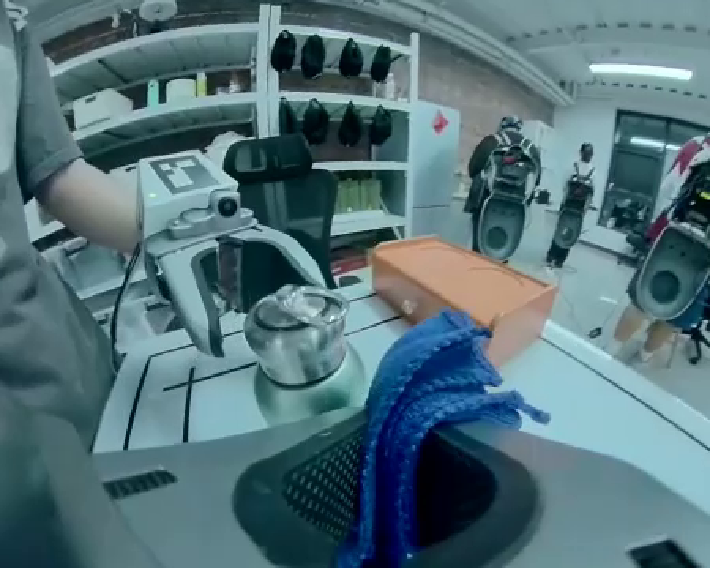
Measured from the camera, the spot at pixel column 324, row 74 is 167.0 cm away.
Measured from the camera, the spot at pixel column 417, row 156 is 170.5 cm away.
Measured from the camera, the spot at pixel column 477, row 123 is 246.7 cm away.
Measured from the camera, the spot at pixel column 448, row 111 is 162.7 cm away.
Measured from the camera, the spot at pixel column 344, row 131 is 135.6 cm away.
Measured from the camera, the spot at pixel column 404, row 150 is 165.0 cm away.
